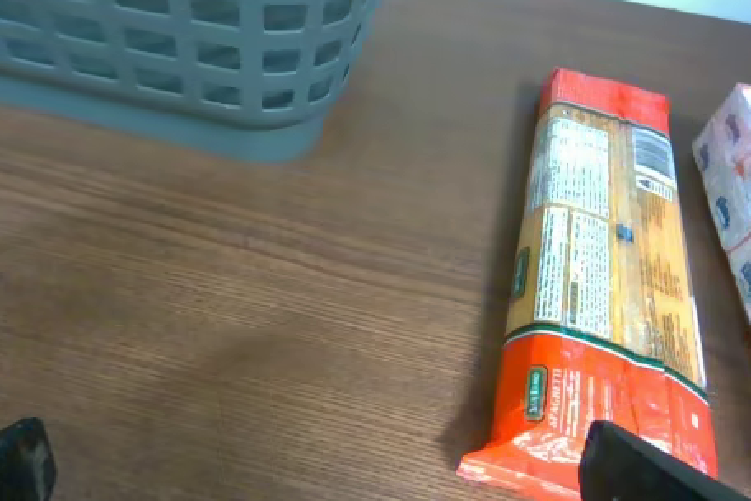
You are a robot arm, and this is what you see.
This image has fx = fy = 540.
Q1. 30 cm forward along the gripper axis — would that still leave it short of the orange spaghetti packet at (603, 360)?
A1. no

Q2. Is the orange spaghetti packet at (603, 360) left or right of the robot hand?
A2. right

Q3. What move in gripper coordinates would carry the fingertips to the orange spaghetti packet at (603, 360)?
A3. 11.5 cm to the right, 5.8 cm down and 10.6 cm forward

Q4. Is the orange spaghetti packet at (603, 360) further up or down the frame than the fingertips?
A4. up

